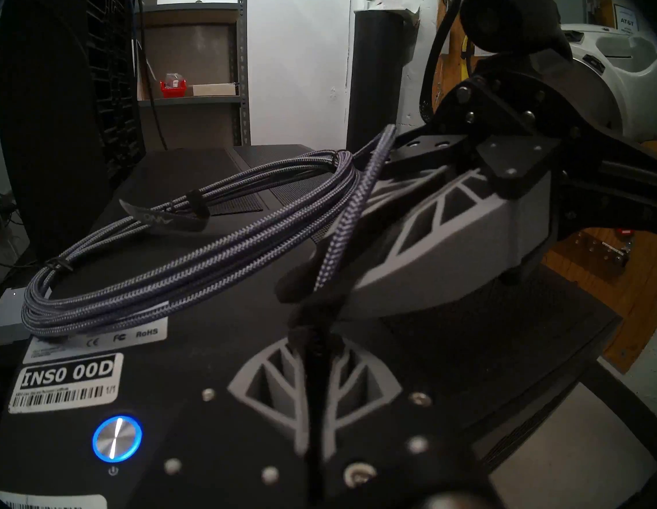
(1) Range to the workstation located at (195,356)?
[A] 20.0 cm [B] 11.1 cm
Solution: [B]
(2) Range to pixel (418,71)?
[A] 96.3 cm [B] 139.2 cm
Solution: [B]
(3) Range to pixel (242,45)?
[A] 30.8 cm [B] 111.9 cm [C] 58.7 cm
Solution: [B]
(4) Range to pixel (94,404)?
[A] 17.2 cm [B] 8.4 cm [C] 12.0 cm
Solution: [B]
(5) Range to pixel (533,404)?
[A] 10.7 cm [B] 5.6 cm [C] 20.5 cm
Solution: [A]
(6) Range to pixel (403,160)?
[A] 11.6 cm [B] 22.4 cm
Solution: [A]
